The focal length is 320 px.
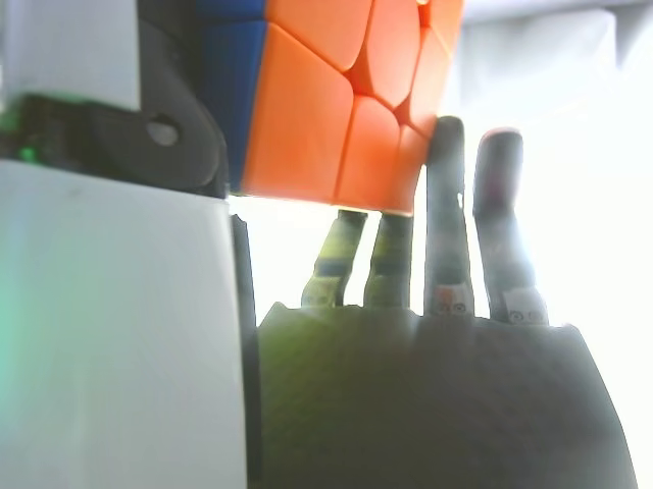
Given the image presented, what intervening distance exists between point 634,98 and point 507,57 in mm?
118

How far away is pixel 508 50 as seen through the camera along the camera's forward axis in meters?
0.312

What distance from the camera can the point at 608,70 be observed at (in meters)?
0.277

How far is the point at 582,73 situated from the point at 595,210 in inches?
5.03

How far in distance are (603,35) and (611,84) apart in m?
0.044

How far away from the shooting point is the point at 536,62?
0.302 meters

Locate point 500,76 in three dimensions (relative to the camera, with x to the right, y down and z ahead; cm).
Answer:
(15.5, -17.4, 31.8)

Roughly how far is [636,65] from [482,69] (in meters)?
0.131

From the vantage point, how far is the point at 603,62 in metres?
0.278

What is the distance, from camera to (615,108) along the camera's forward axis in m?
0.279

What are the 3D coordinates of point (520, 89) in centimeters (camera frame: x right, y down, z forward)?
(17.3, -15.8, 31.1)

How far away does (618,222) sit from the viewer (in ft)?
0.943

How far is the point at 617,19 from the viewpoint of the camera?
26.8cm

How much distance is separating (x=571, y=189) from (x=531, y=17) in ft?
0.564

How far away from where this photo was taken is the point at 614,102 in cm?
27.9

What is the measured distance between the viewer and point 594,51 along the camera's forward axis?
27.9 centimetres

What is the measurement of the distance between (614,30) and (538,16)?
0.219 ft

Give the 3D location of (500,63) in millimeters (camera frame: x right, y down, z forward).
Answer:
(155, -187, 317)
